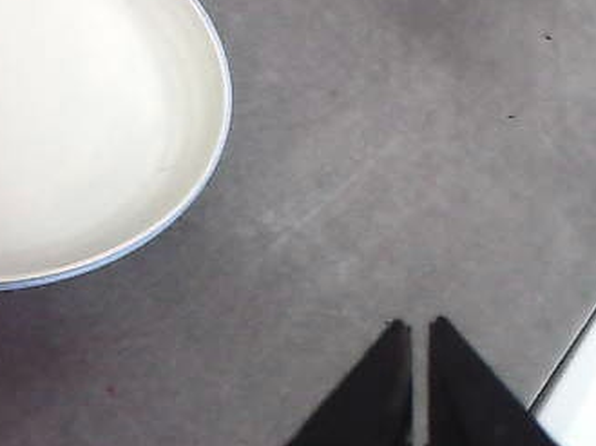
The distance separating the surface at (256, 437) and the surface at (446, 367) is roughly 0.27 m.
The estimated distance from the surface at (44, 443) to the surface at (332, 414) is 0.27 m.
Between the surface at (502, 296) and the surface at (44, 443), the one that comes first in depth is the surface at (44, 443).
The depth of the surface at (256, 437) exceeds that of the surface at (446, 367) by 0.26 m.
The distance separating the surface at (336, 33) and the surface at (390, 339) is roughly 0.37 m.
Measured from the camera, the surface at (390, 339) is 0.12 m away.
